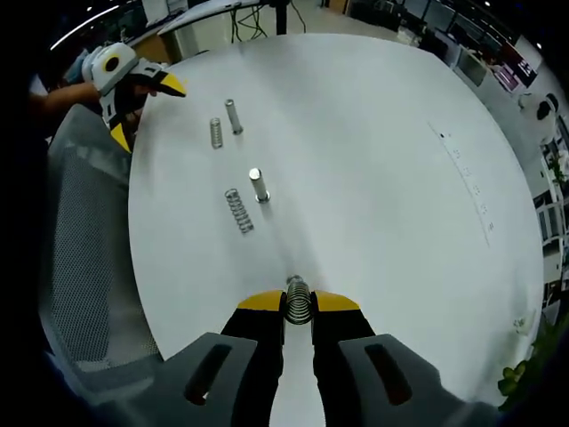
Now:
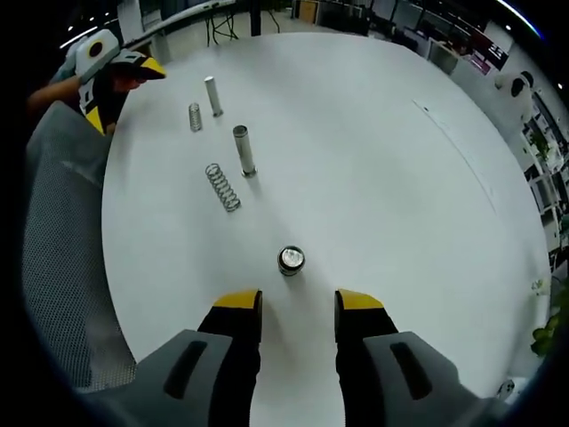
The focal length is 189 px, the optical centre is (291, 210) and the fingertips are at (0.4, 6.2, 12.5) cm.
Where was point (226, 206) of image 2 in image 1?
[240, 227]
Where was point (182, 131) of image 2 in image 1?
[203, 144]
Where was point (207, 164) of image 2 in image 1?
[226, 188]
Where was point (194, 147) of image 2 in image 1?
[214, 164]
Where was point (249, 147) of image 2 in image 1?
[263, 183]
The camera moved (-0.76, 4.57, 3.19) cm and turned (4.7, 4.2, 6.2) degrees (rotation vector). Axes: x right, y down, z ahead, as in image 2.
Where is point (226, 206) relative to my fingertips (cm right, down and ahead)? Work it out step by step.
Same point in image 1: (240, 227)
Lens distortion: small
Without the rotation = (240, 227) rotated by (-4.7, -4.2, -6.2) degrees = (227, 250)
Disparity in y = 250 − 206 = 44 px
Pixels from centre = 250 − 210 = 40 px
Depth = (focal length × move down − pixels from centre × move ahead) / disparity = (189 × 4.57 − 40 × 3.19) / 44 = (863.73 − 127.6) / 44 = 736.13 / 44 = 16.7 cm
Right of the camera ≈ -6.1 cm
Down from the camera ≈ -0.3 cm
From the fingertips = (right, down, depth) − fingertips = (-6.1, -0.3, 16.7) − (0.4, 6.2, 12.5) = (-6.5, -6.5, 4.2) cm
Between the fingers? no
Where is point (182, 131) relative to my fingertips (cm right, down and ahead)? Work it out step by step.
Same point in image 1: (203, 144)
Lens distortion: too large to triangulate
Depth ≈ 20.7 cm
Right of the camera ≈ -14.7 cm
Down from the camera ≈ -10.6 cm
From the fingertips = (right, down, depth) − fingertips = (-14.7, -10.6, 20.7) − (0.4, 6.2, 12.5) = (-15.1, -16.8, 8.2) cm
Between the fingers? no
